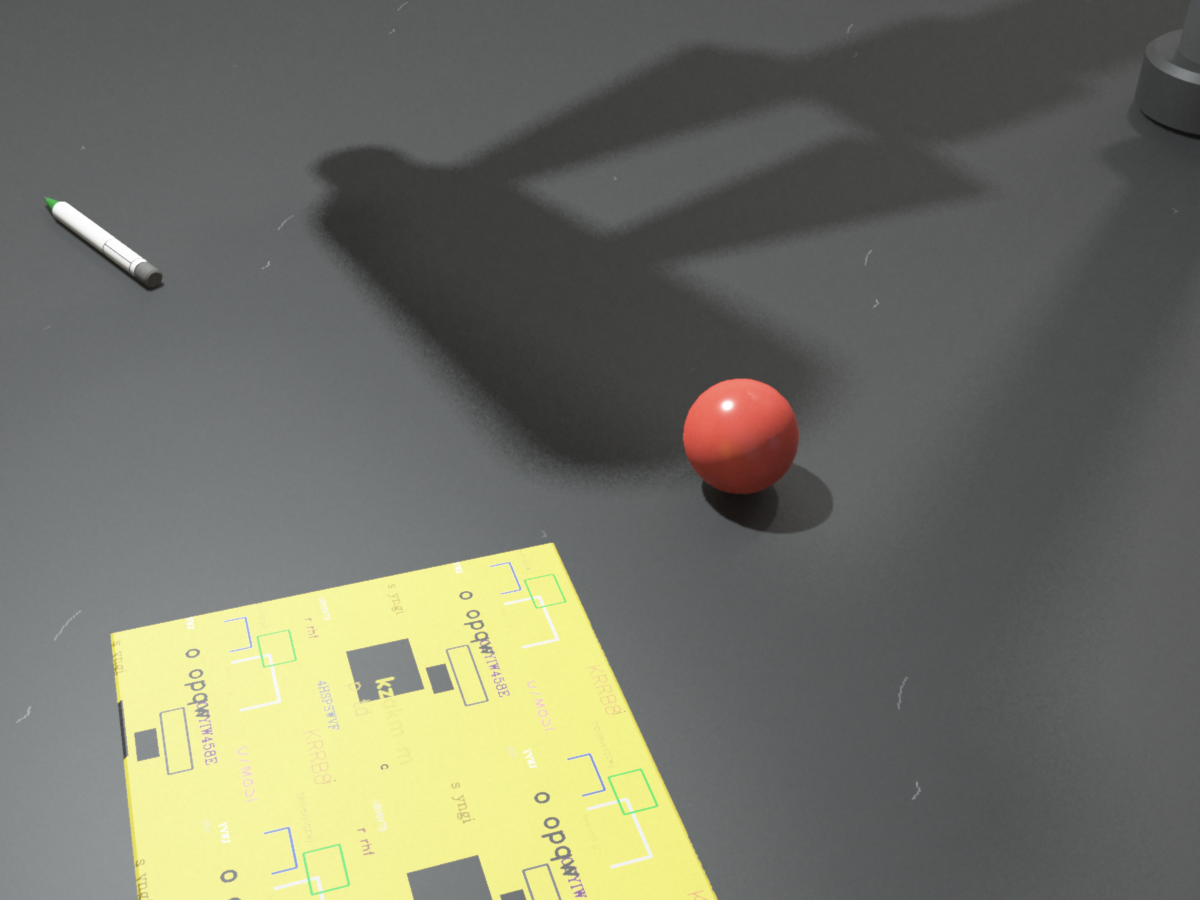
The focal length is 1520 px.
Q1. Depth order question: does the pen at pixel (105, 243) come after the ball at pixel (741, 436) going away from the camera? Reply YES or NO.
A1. YES.

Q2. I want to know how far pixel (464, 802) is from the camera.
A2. Approximately 329 mm.

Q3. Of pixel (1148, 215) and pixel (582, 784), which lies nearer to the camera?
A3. Pixel (582, 784).

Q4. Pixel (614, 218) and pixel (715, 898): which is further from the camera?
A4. Pixel (614, 218).

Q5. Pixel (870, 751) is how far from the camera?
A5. Approximately 472 mm.

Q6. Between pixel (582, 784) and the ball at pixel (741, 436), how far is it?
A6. Approximately 230 mm.

